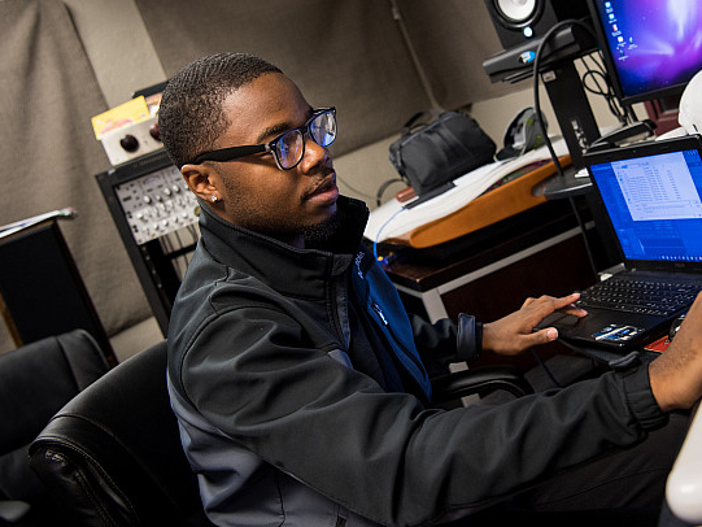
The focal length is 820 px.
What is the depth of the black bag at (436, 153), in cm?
264.3
